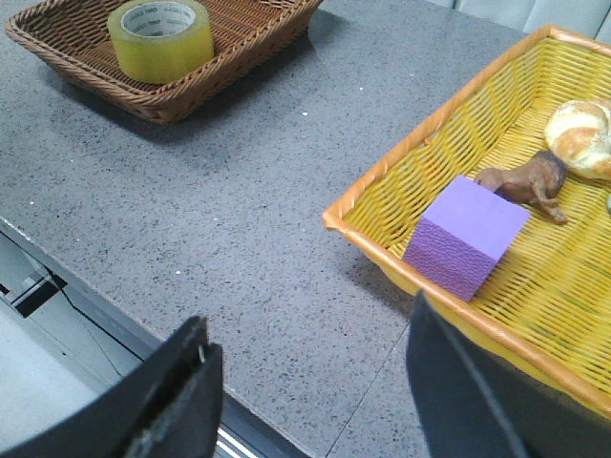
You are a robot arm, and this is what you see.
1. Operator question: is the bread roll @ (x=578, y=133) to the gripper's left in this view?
no
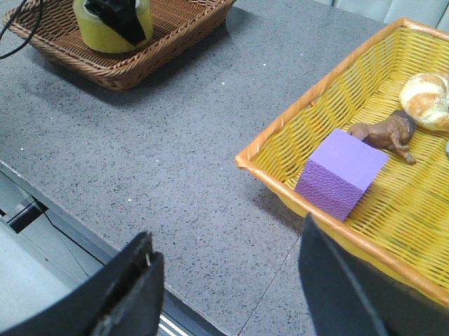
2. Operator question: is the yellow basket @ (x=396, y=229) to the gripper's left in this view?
no
